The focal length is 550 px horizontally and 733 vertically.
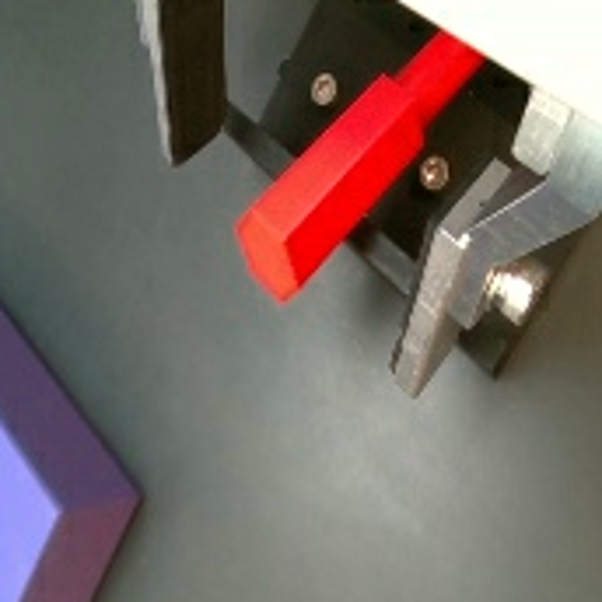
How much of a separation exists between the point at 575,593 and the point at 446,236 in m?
0.121

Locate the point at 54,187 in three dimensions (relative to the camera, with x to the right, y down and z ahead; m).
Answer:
(-0.128, -0.044, 0.277)

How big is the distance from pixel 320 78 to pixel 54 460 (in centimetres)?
15.3

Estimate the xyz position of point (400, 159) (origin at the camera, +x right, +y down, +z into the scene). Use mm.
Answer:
(28, -30, 161)

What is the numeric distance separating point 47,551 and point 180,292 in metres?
0.097

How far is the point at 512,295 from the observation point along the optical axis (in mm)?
112

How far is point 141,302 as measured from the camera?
25.0 centimetres

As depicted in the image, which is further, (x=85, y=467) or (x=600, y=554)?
(x=85, y=467)

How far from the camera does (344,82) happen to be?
219mm

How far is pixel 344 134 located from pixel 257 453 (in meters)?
0.110

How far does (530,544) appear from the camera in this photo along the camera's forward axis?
0.606ft

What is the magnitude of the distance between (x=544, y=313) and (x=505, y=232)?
99mm

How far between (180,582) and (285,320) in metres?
0.096

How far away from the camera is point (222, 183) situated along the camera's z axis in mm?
242

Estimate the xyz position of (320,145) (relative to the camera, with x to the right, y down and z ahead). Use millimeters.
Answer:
(5, -31, 151)

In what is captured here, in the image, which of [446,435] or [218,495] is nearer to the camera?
[446,435]

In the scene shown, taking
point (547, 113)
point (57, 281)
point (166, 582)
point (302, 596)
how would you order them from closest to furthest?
1. point (547, 113)
2. point (302, 596)
3. point (166, 582)
4. point (57, 281)

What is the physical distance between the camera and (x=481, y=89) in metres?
0.199

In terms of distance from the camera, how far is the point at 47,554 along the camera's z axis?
19.2 cm

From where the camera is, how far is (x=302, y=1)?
0.238m

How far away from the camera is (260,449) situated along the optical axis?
0.726ft

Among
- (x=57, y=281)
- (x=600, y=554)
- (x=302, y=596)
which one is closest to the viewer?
(x=600, y=554)

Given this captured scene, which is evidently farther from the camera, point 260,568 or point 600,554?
point 260,568
